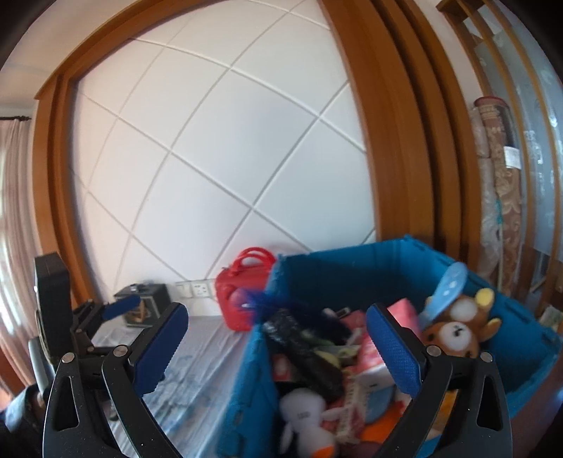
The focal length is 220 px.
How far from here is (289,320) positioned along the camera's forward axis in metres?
0.28

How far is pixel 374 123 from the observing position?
57.6cm

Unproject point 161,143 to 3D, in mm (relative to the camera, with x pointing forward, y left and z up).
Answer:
(738, 476, 393)

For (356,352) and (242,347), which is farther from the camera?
(242,347)

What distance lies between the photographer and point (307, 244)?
0.80 m

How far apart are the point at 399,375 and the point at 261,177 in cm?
75.1

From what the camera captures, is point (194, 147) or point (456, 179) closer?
point (456, 179)

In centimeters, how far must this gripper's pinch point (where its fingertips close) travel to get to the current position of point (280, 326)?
16.0

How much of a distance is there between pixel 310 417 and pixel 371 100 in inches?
31.62

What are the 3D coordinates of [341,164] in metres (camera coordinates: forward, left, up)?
(0.725, -0.229, 0.271)

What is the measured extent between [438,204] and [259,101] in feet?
2.41

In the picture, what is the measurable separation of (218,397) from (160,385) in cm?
20.5

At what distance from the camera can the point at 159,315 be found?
791mm

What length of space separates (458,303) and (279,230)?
25.07 inches

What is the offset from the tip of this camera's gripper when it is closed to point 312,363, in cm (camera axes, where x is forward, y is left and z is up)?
(11.7, -4.4, -12.3)

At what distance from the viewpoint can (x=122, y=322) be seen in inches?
33.95

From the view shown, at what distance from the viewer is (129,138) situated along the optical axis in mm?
733

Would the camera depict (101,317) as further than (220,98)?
No

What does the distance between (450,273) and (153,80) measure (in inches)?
47.09

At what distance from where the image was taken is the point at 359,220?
0.77 meters

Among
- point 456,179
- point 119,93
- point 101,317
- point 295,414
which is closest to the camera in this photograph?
point 101,317

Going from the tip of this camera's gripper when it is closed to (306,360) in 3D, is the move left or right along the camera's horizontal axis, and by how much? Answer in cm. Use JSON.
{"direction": "right", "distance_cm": 3.6}

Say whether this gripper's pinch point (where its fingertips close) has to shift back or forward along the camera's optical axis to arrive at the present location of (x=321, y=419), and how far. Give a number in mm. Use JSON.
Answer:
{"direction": "forward", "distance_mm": 58}

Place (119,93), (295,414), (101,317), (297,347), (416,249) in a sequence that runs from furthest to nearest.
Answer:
1. (119,93)
2. (416,249)
3. (297,347)
4. (295,414)
5. (101,317)

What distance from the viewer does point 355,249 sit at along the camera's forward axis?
59.7 centimetres

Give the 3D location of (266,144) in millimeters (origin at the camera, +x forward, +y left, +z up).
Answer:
(725, 40, 341)

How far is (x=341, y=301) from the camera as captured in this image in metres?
0.63
